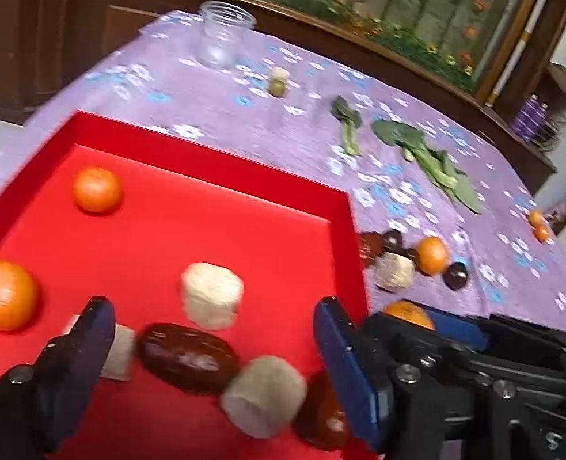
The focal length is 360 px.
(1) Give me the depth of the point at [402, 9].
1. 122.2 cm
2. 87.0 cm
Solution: 1
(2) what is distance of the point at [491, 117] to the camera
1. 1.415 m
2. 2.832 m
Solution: 1
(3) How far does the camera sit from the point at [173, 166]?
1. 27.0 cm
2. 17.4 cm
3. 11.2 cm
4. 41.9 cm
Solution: 1
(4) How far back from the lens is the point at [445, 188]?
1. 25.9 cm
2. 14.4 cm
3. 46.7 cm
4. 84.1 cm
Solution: 3
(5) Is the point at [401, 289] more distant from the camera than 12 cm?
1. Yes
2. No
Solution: 1
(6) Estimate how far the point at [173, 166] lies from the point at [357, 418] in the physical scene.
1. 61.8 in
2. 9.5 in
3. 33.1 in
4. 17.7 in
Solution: 2
